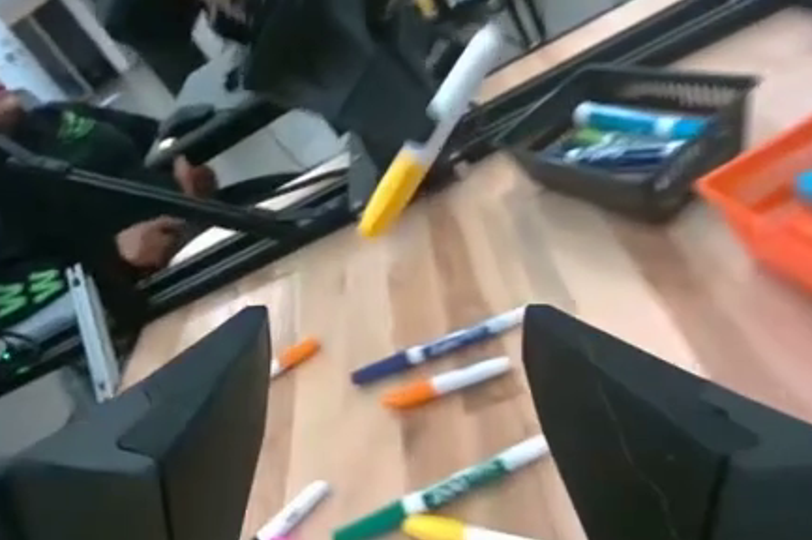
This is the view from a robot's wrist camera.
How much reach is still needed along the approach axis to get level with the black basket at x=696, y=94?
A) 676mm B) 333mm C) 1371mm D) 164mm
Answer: B
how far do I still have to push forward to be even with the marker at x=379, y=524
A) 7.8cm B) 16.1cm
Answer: B
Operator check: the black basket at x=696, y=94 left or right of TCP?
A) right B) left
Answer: A
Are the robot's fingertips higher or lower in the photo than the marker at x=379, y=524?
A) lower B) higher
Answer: B
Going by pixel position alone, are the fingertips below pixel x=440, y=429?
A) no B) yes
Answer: A
